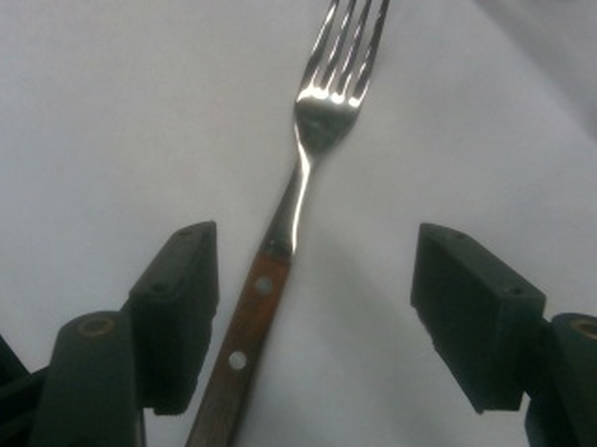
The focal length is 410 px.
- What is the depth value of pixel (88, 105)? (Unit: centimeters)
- 15.4 cm.
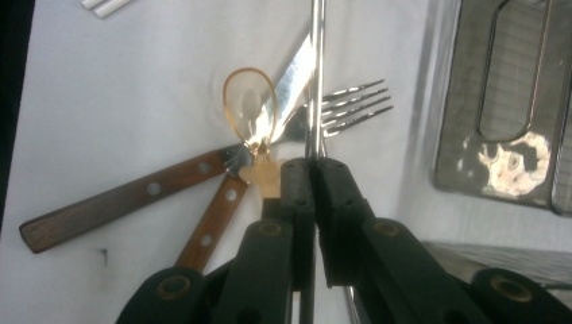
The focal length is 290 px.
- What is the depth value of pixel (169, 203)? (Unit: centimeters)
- 16.1 cm.
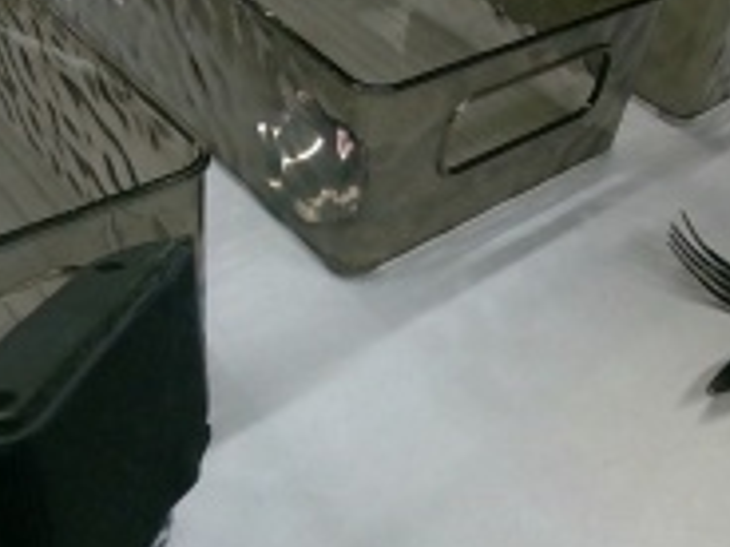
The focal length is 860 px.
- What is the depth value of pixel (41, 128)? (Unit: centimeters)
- 30.5 cm.
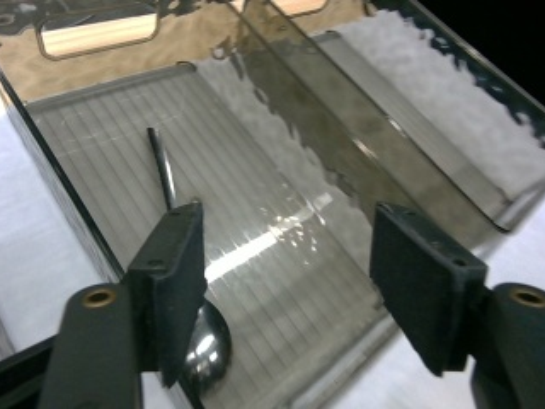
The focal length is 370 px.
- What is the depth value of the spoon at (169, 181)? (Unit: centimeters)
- 25.1 cm.
